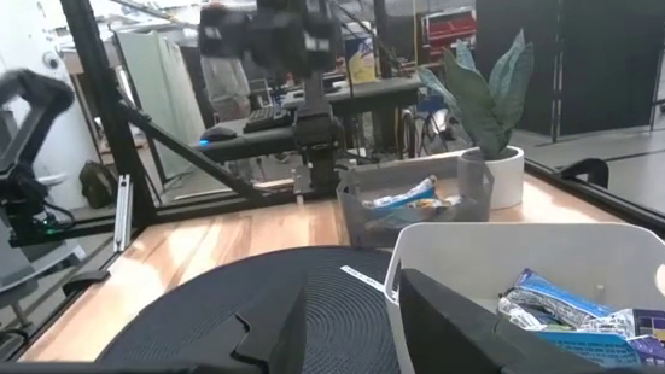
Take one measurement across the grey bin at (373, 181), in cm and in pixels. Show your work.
Physical span ~ 18.9 cm
Edge pixels: (341, 211), (492, 190)
Apparent span = sqrt((492 - 341)**2 + (211 - 190)**2) = 152 px
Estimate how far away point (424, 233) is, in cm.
37.1
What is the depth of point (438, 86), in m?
0.580
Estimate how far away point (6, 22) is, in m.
3.595
